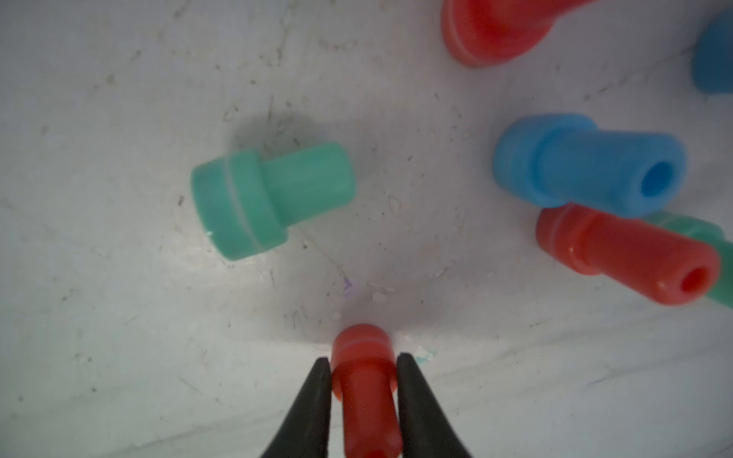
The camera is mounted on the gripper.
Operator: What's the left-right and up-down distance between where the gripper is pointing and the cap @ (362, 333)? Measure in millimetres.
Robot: The offset is 0 mm to the left and 6 mm up.
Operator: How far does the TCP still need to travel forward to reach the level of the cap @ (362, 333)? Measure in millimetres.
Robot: That'd be 11 mm.
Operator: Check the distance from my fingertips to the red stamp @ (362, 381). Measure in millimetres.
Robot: Around 13 mm to the red stamp @ (362, 381).
